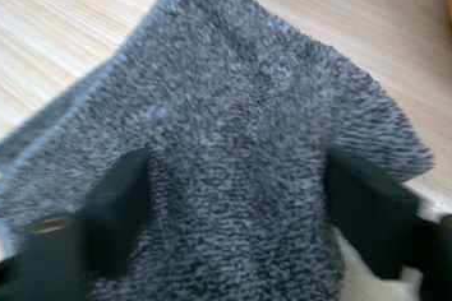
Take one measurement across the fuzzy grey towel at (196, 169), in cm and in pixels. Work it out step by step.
Actual span ≈ 13.3 cm
Edge pixels: (76, 84), (341, 272)
Apparent span = √((341 - 76)² + (272 - 84)²) = 325 px
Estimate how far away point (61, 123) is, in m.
0.114
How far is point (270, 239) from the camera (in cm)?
9.2
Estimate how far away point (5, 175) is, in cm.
10.9
